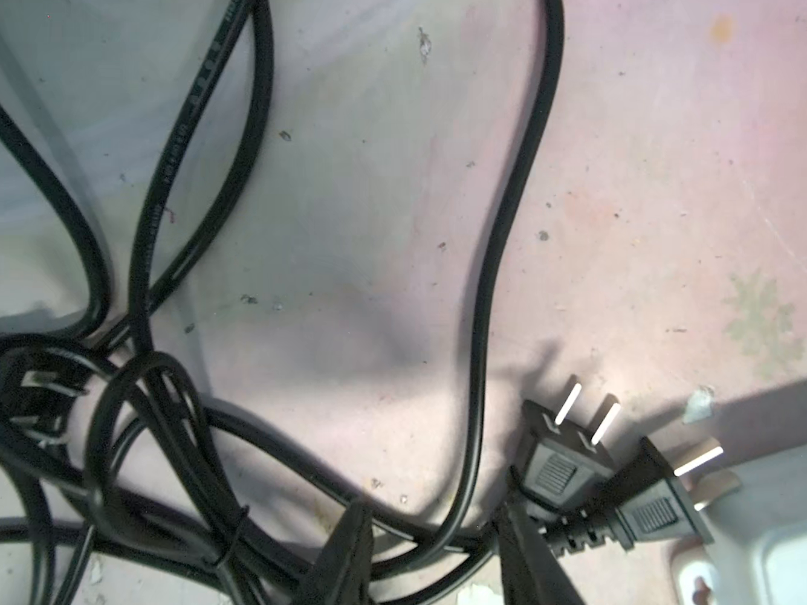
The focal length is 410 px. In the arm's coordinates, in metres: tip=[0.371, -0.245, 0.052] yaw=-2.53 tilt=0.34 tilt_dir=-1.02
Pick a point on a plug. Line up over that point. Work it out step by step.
Plug: pixel (564, 462)
Spot straight below the gripper: (433, 427)
Gap right in the image ≈ 0.039 m
Gap up in the image ≈ -0.007 m
Image right, in the arm's axes = (cos(yaw), sin(yaw)) = (cos(-2.53), sin(-2.53)) = (-0.819, -0.574)
Image up, in the arm's axes = (-sin(yaw), cos(yaw)) = (0.574, -0.819)
Move = gap right × image right + gap up × image up = 0.039 × (-0.819, -0.574) + (-0.007) × (0.574, -0.819) = (-0.036, -0.017) m
New position = tip + move = (0.371, -0.245) + (-0.036, -0.017) = (0.335, -0.262) m
Length of the move = √((-0.036)² + (-0.017)²) = 0.040 m
Lined up before the move (within 0.02 m)? 0.040 ≥ 0.02, so no
